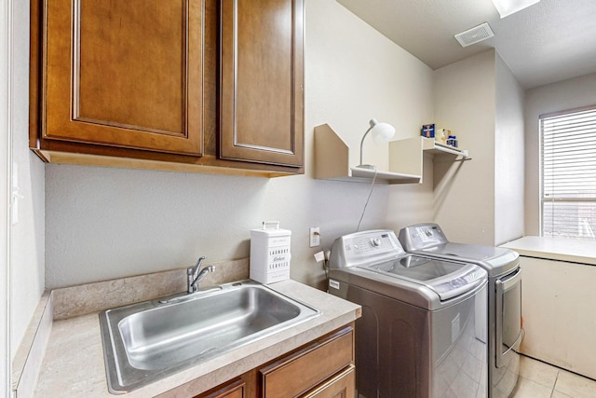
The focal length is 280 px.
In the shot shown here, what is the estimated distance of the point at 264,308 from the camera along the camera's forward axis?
1.27m

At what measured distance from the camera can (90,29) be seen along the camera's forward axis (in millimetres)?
786

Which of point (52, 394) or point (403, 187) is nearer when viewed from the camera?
point (52, 394)

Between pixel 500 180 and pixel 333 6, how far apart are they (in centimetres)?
209

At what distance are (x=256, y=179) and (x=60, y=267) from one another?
889 millimetres

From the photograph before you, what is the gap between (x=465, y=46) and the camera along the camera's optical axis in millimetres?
2393

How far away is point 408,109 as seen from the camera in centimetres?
254

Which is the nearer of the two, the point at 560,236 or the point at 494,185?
the point at 494,185

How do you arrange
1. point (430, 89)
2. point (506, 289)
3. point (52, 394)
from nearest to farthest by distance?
point (52, 394) → point (506, 289) → point (430, 89)

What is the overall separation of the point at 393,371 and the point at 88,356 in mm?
1255

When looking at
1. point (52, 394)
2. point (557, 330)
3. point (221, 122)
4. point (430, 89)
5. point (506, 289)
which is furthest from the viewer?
point (430, 89)

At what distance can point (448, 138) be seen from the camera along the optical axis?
254 centimetres

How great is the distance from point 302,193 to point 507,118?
2372mm

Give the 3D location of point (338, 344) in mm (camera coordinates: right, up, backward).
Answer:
(150, -539, -1023)

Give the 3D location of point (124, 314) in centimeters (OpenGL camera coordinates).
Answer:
(-64, -43, -102)

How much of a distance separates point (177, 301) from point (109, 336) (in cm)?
29

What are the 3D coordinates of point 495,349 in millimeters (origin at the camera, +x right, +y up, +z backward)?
(1149, -876, -1602)

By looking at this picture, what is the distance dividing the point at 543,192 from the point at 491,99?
1.54 metres

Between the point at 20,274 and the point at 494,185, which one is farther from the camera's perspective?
the point at 494,185

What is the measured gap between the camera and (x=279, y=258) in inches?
55.8

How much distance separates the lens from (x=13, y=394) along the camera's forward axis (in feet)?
1.59

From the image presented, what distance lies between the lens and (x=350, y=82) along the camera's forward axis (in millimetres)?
2018

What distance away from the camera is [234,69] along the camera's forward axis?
1.07 metres
